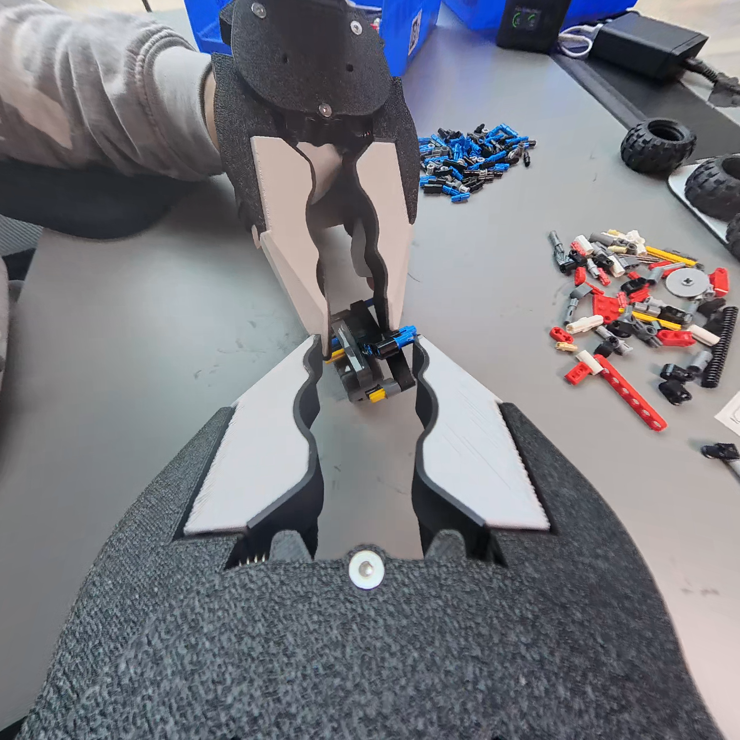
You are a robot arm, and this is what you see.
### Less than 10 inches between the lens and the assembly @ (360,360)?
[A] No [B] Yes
[B]

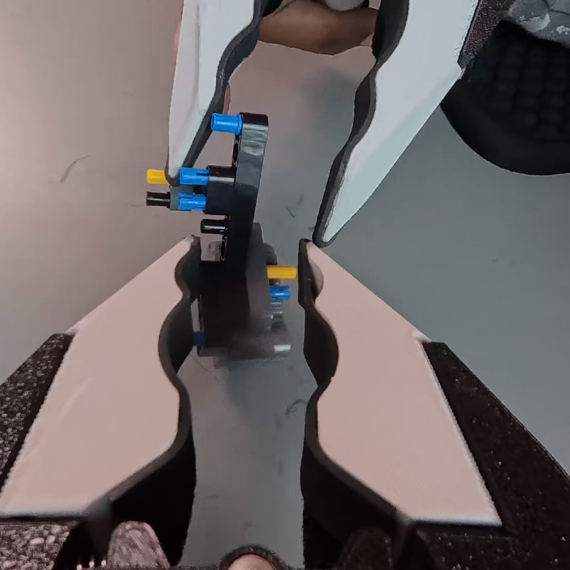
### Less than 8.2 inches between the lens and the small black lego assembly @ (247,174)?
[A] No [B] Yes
[B]

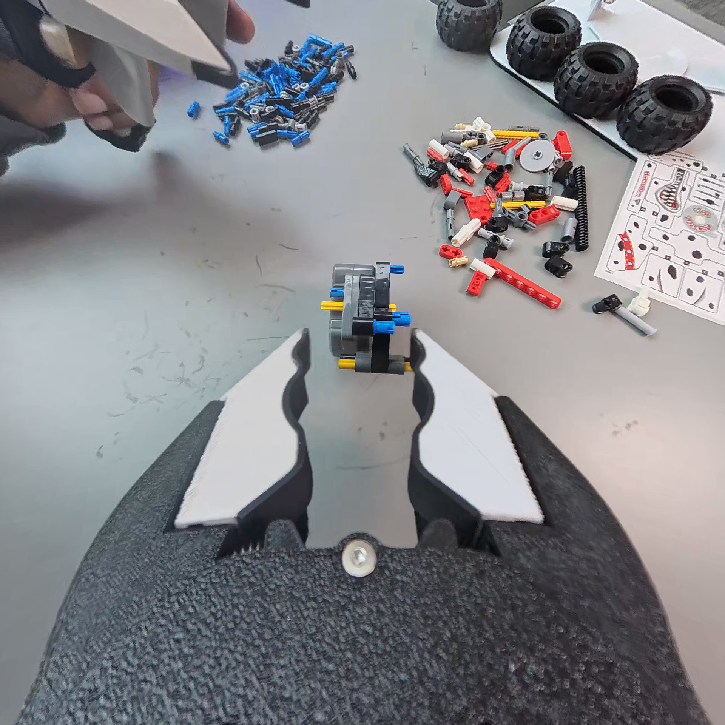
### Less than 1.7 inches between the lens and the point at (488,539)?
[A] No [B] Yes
[A]

